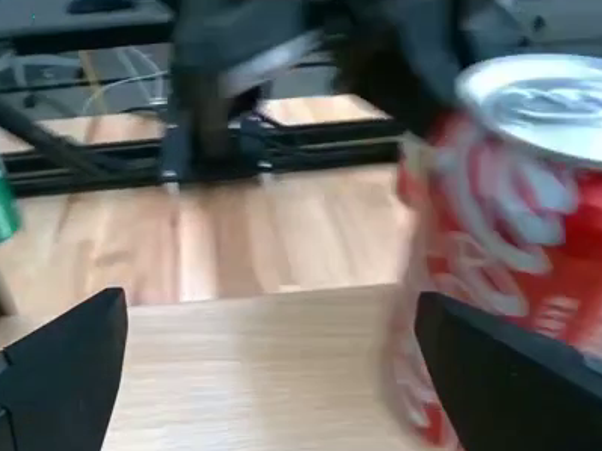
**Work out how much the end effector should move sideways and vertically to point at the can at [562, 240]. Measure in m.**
Right by 0.059 m, up by 0.015 m.

